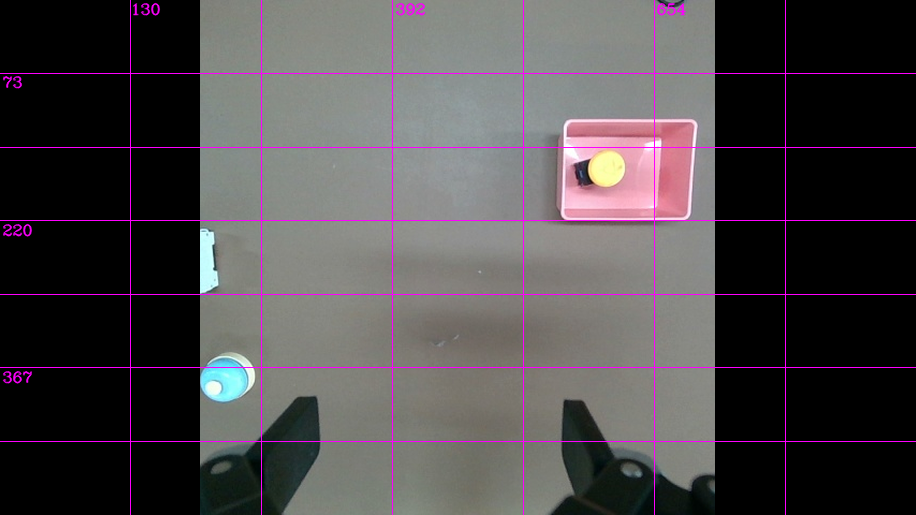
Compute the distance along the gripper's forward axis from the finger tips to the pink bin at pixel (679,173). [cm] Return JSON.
{"answer_cm": 32.2}

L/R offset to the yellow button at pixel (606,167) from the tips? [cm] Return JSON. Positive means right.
{"right_cm": 15.6}

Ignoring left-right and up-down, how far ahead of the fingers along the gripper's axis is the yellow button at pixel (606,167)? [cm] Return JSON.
{"answer_cm": 29.1}

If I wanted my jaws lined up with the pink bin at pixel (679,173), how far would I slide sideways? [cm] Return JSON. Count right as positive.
{"right_cm": 25.1}

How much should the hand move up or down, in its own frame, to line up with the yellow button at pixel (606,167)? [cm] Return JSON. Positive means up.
{"up_cm": 12.4}

